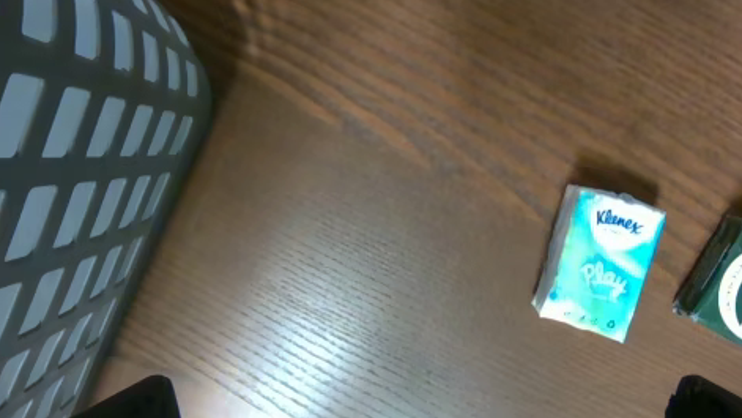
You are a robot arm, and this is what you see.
Only counting the approach direction, the teal tissue packet at (608, 226) is forward of the fingertip plane by 18 cm.
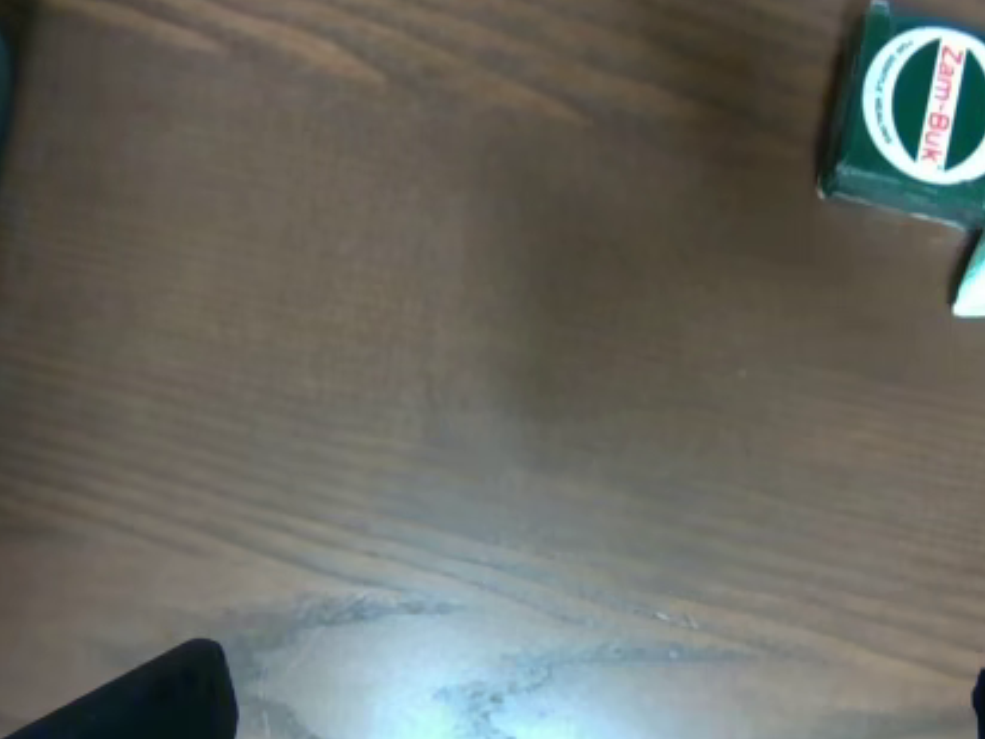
Only counting the approach direction, the dark green box at (919, 159) is forward of the fingertip plane by 21 cm.
